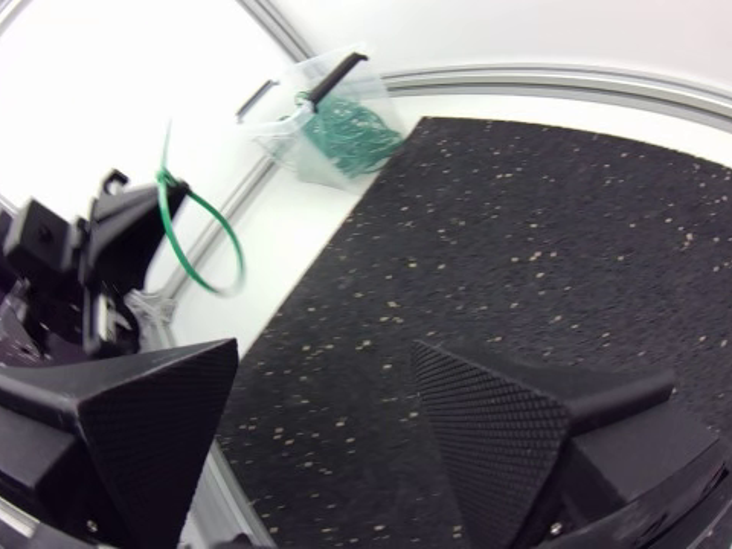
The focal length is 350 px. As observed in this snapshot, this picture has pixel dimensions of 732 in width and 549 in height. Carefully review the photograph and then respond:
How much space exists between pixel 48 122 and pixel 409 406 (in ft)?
2.650

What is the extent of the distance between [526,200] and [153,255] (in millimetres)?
354

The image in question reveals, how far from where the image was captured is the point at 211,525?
303 millimetres

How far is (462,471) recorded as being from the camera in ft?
0.238

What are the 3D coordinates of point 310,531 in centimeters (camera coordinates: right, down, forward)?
(-4.7, 25.8, 27.4)

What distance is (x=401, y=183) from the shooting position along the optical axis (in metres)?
0.472

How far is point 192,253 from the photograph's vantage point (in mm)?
717

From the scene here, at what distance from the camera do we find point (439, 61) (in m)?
0.542

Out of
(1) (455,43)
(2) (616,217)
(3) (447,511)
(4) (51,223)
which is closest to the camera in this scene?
(4) (51,223)

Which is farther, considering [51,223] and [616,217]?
[616,217]

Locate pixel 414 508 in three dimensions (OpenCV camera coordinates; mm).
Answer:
(46, 199, 244)

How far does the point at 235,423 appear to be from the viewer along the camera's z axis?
0.405 m

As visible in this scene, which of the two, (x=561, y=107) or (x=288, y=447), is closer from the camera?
(x=288, y=447)

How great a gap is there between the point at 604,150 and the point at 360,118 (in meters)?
0.340

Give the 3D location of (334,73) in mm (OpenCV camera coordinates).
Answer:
(-35, -255, 388)

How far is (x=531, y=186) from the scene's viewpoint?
0.347 meters

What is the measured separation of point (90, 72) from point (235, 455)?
758 mm

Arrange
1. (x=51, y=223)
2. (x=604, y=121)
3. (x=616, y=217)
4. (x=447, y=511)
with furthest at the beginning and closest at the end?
(x=604, y=121)
(x=616, y=217)
(x=447, y=511)
(x=51, y=223)

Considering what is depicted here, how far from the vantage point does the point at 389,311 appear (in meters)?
0.373

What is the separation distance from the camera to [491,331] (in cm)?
29.7

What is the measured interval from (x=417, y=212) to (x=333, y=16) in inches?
19.35

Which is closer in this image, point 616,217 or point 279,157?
point 616,217

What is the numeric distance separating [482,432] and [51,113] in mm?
824
